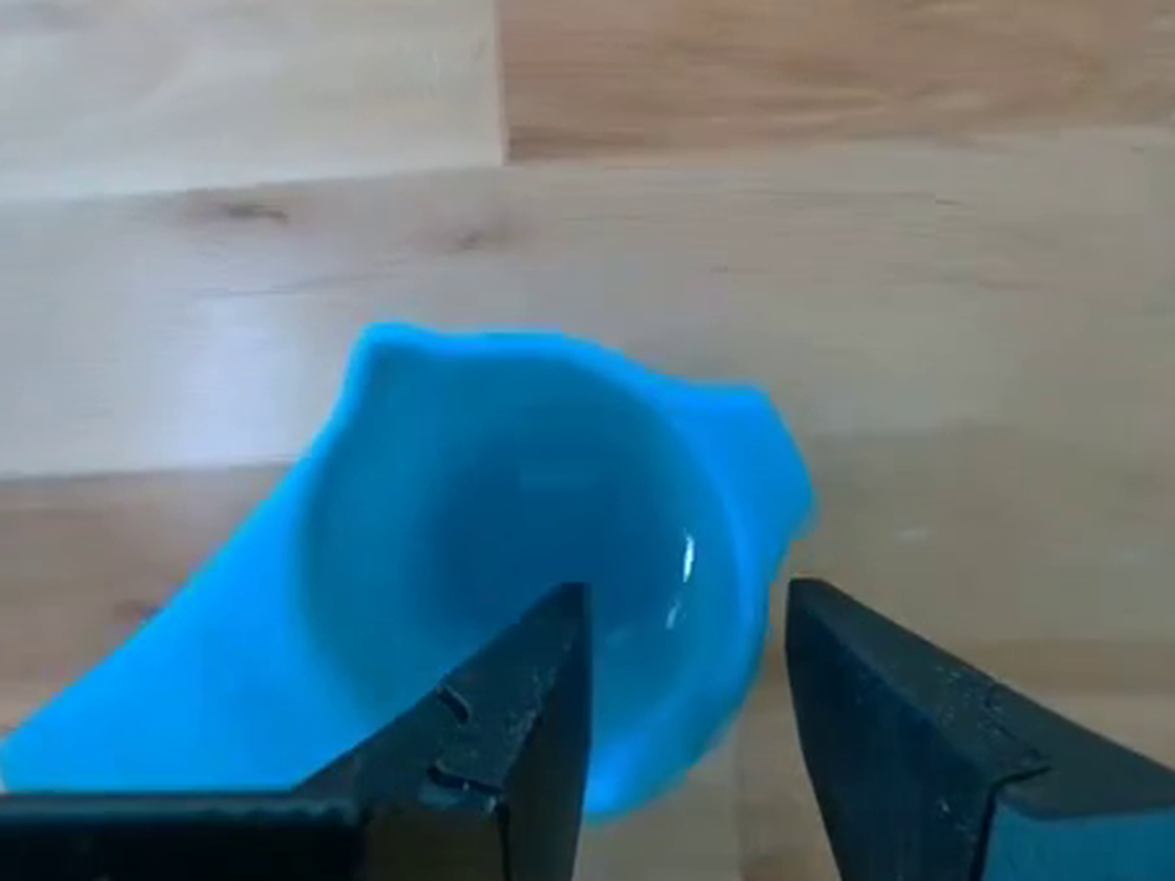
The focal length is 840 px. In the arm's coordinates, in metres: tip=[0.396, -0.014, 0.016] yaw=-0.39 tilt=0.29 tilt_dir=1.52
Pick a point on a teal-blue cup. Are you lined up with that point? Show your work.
Teal-blue cup: at (513, 562)
Where the gripper would land: (704, 573)
Error right in the image ≈ -0.029 m
Error up in the image ≈ 0.002 m
Image right, in the arm's axes = (cos(yaw), sin(yaw)) = (cos(-0.39), sin(-0.39)) = (0.925, -0.380)
Image up, in the arm's axes = (-sin(yaw), cos(yaw)) = (0.380, 0.925)
Move = error right * image right + error up * image up = -0.029 * (0.925, -0.380) + 0.002 * (0.380, 0.925) = (-0.026, 0.013) m
Target = tip + move = (0.396, -0.014) + (-0.026, 0.013) = (0.370, -0.001) m
Distance to move = sqrt((-0.026)^2 + 0.013^2) = 0.029 m
Lined up (within 0.02 m)? 0.029 >= 0.02, so no
